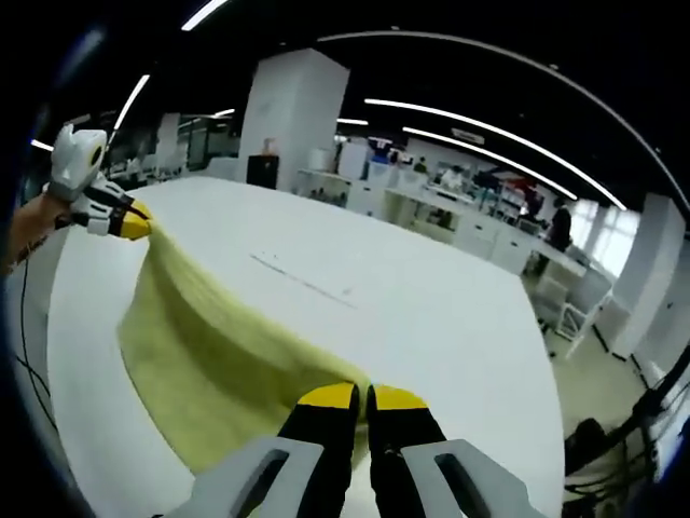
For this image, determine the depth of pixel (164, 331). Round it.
18 cm from the camera.
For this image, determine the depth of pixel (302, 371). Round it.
13 cm from the camera.
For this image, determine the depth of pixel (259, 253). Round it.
51 cm from the camera.
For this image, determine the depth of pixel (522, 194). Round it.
411 cm from the camera.
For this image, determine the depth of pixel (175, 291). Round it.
17 cm from the camera.
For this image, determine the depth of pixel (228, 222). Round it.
64 cm from the camera.
